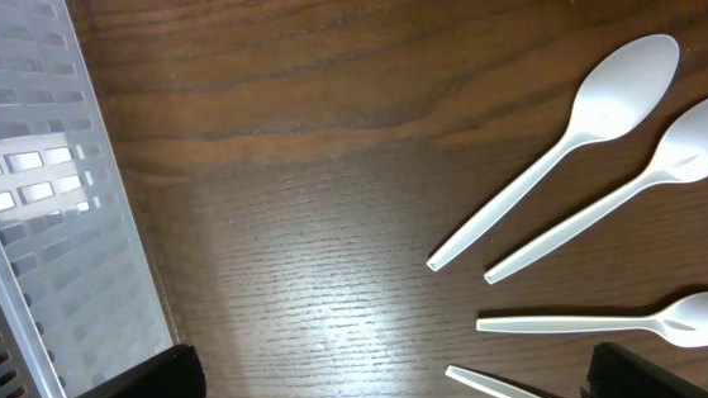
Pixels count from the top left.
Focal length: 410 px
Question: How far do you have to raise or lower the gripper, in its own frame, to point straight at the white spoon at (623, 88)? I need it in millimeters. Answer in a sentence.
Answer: Move the gripper 49 millimetres up.

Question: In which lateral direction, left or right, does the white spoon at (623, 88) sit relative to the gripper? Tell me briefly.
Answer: Looks like right.

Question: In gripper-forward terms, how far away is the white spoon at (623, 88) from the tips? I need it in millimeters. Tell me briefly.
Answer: Looks like 143 millimetres.

